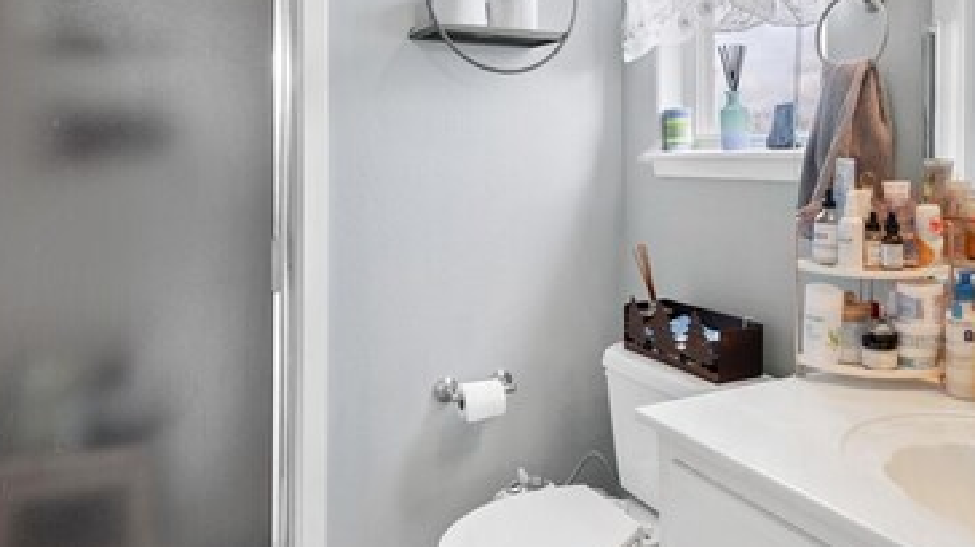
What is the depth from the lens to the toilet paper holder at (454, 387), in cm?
194.2
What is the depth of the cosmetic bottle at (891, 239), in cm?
129.9
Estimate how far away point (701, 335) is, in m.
1.710
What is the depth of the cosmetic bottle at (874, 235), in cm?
132.0
